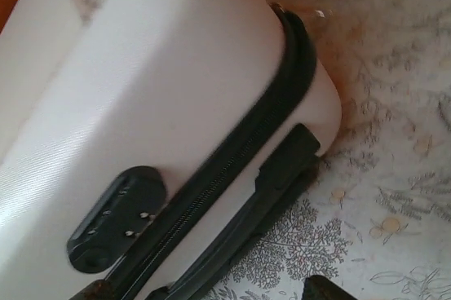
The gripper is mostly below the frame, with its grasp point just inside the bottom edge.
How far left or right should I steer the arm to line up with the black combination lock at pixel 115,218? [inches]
left by 2.0 inches

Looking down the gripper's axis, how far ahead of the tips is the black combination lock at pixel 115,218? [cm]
8.3 centimetres

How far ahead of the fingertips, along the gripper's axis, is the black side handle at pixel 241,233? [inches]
4.8 inches

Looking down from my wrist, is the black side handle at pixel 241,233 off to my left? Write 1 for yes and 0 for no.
0

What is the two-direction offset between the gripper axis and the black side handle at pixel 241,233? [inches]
right by 1.1 inches / down by 2.6 inches

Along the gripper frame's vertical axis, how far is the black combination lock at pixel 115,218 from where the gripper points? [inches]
down by 1.1 inches

